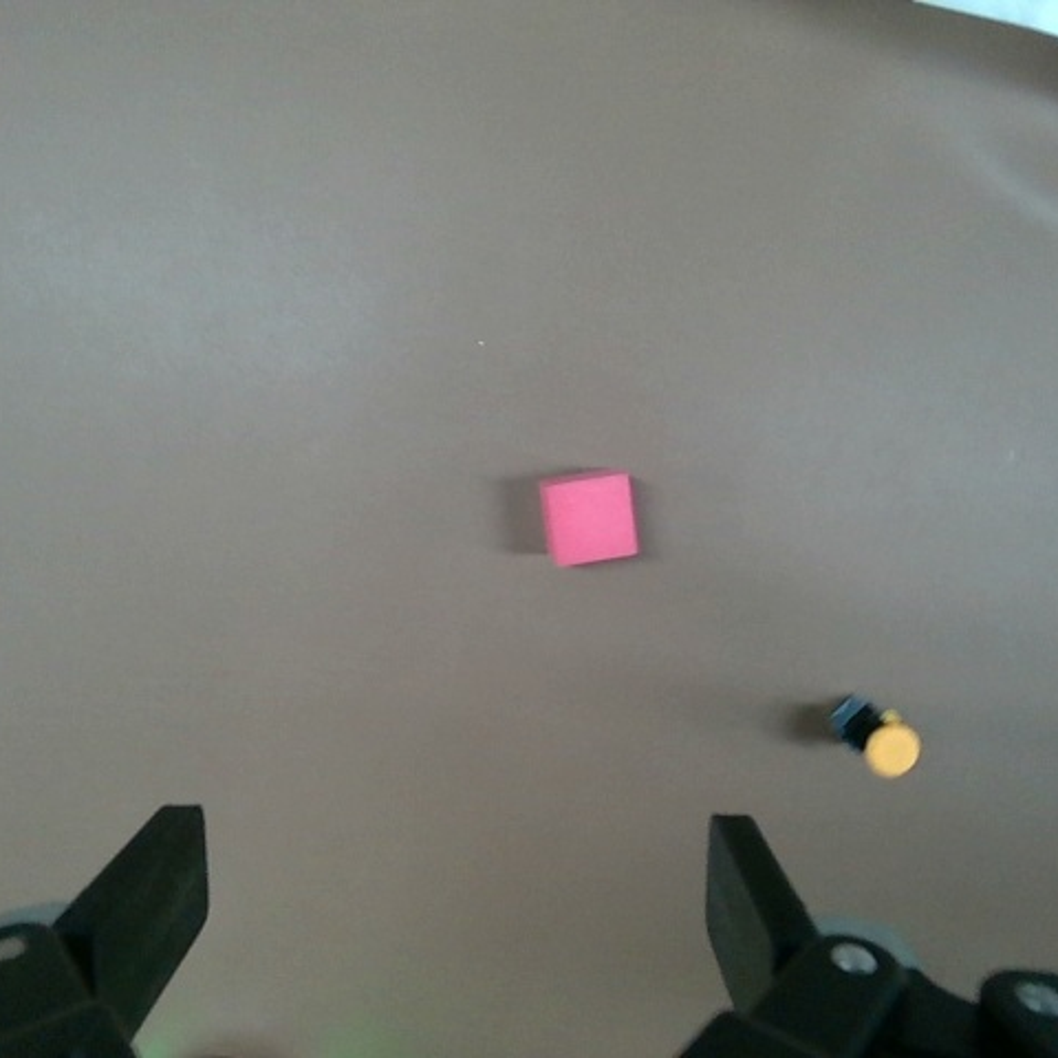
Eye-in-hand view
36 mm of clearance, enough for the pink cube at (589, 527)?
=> No
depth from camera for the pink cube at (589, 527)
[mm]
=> Looks like 614 mm.
